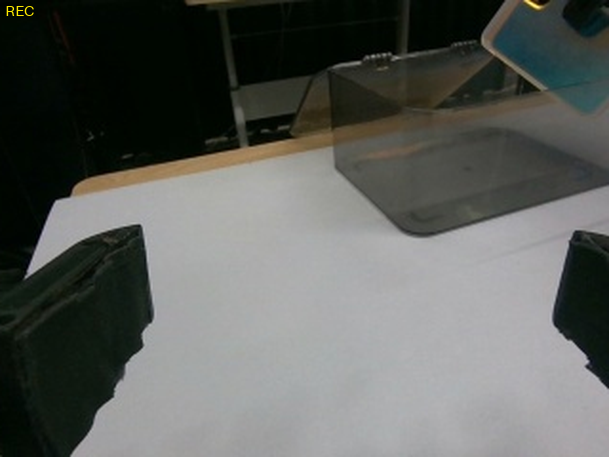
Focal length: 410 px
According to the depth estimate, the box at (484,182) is 0.305 m from the camera.
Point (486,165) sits 0.297 m from the camera.
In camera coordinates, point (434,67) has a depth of 0.434 m.
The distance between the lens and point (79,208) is 0.403 m.
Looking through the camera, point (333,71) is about 0.386 m away.
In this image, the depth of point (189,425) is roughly 0.201 m.
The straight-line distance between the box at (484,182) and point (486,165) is 0.014 m.
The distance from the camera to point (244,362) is 0.230 m.
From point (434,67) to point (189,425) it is 0.403 m.
